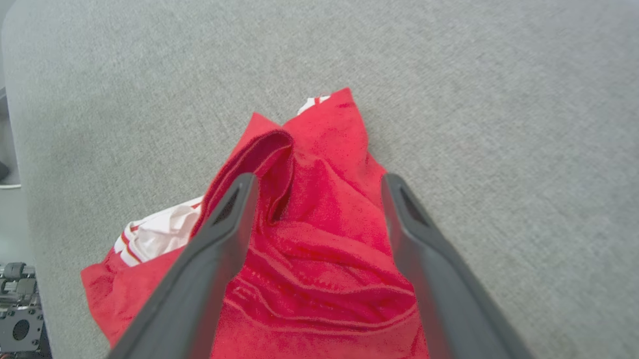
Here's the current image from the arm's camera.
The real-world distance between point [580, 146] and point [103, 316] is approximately 28.1 cm.
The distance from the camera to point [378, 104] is 20.4 cm.
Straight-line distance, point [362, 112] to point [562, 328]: 14.9 cm.
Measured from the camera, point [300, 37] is 24.1 cm away.
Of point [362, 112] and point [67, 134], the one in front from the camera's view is point [362, 112].
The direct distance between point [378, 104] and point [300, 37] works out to 9.0 cm.
